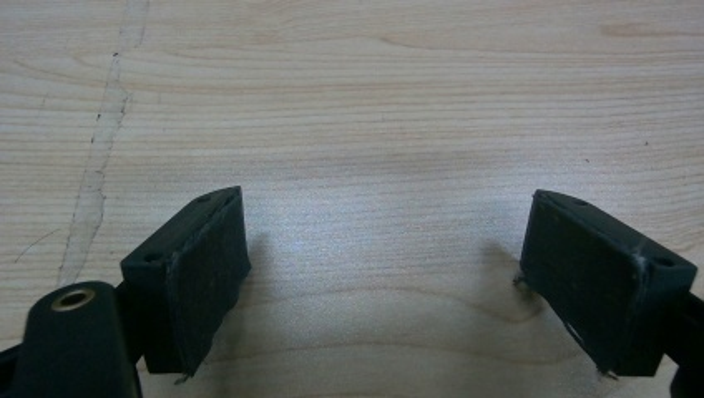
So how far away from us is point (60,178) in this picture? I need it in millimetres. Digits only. 124
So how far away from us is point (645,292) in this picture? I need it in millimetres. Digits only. 61
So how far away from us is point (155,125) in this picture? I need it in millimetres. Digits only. 134
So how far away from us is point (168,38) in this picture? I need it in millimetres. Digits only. 154
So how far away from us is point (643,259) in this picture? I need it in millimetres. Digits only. 62
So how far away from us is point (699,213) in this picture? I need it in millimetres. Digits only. 114
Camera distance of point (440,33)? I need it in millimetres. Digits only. 152
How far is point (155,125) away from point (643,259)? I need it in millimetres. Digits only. 148
